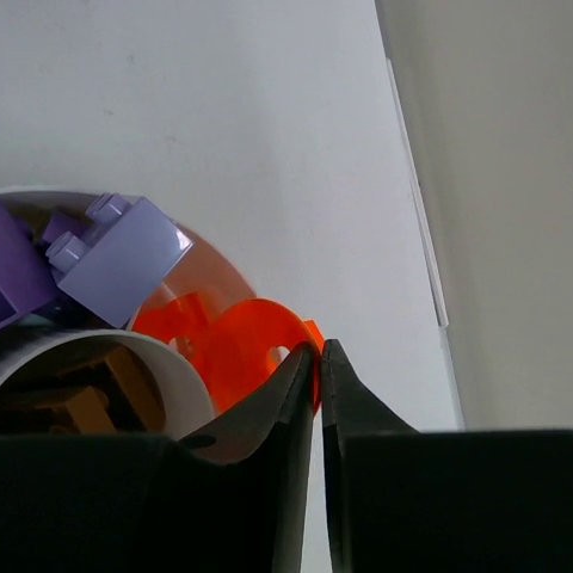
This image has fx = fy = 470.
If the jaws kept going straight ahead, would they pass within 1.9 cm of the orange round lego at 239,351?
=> nope
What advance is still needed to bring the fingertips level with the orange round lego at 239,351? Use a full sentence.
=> The gripper's remaining advance to be level with the orange round lego at 239,351 is 0.9 cm.
